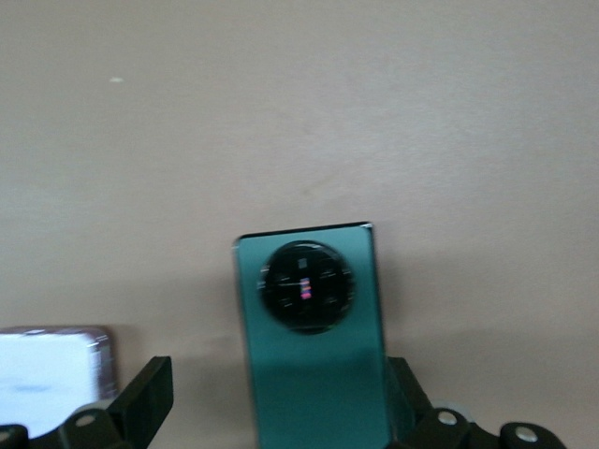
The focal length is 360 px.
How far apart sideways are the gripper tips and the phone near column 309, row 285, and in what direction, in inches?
0.5 in to the right

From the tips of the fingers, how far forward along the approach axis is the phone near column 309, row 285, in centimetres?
1.2 cm

